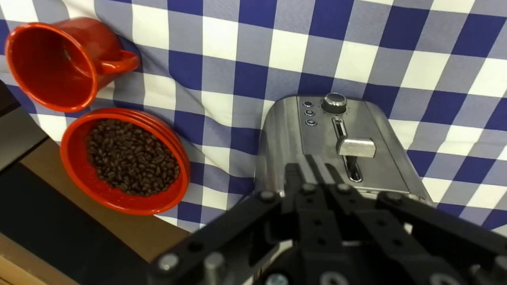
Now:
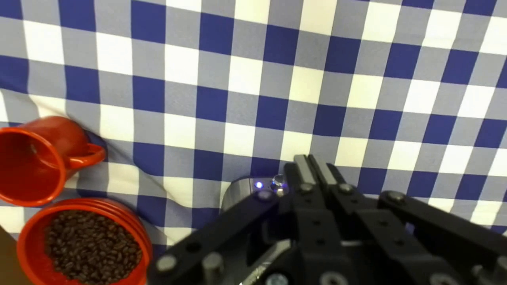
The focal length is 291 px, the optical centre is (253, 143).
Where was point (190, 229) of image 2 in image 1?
[228, 150]
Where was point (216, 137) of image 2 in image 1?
[261, 48]
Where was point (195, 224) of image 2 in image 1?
[234, 145]
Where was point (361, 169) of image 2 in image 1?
[434, 93]
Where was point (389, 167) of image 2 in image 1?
[470, 91]
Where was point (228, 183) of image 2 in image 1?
[271, 101]
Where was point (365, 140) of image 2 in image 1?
[446, 56]
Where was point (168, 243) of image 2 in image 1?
[206, 162]
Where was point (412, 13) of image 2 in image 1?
out of view
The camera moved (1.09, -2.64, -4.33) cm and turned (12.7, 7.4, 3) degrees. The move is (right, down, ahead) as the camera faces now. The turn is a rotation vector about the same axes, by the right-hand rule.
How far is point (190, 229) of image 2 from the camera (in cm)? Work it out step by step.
Same point in image 1: (228, 150)
Lens distortion: small
Without the rotation = (228, 150) rotated by (-12.7, -7.4, -3) degrees = (190, 219)
Disparity in y = 219 - 229 = -10 px
Pixels from centre = 219 - 143 = 76 px
Depth = (focal length · move down - pixels from centre · move ahead) / disparity = (291 · (-2.64) - 76 · (-4.33)) / (-10) = (-768.24 - (-329.08)) / (-10) = -439.16 / (-10) = 43.9 cm
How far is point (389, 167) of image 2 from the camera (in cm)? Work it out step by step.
Same point in image 1: (470, 91)
Lens distortion: small
Without the rotation = (470, 91) rotated by (-12.7, -7.4, -3) degrees = (412, 148)
Disparity in x = 412 - 389 = 23 px
Pixels from centre = 412 - 253 = 159 px
Depth = (focal length · move right - pixels from centre · move ahead) / disparity = (291 · 1.09 - 159 · (-4.33)) / 23 = (317.19 - (-688.47)) / 23 = 1005.66 / 23 = 43.7 cm
